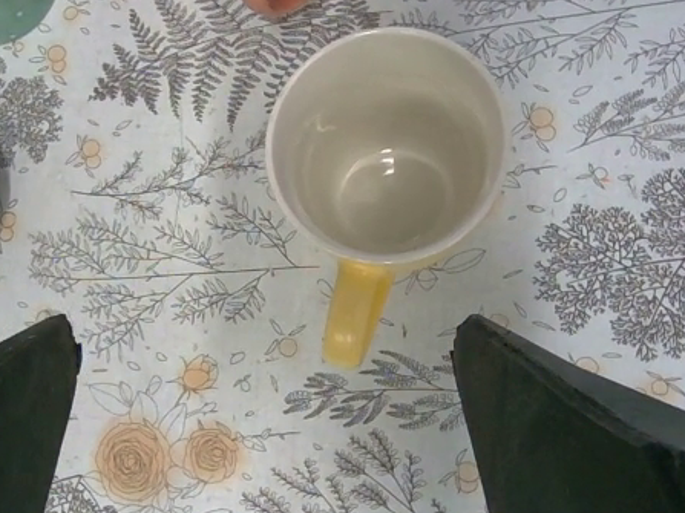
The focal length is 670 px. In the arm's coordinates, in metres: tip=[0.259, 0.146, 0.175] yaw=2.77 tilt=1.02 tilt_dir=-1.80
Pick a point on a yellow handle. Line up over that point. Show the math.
Yellow handle: pixel (362, 288)
Where the gripper would land: (319, 333)
Gap right in the image ≈ 0.016 m
Gap up in the image ≈ 0.015 m
Image right, in the arm's axes = (cos(yaw), sin(yaw)) = (cos(2.77), sin(2.77)) = (-0.932, 0.363)
Image up, in the arm's axes = (-sin(yaw), cos(yaw)) = (-0.363, -0.932)
Move = gap right * image right + gap up * image up = 0.016 * (-0.932, 0.363) + 0.015 * (-0.363, -0.932) = (-0.020, -0.008) m
Goal = tip + move = (0.259, 0.146) + (-0.020, -0.008) = (0.239, 0.138) m
Distance to move = sqrt((-0.020)^2 + (-0.008)^2) = 0.022 m
Already lined up (within 0.02 m)? 0.022 >= 0.02, so no
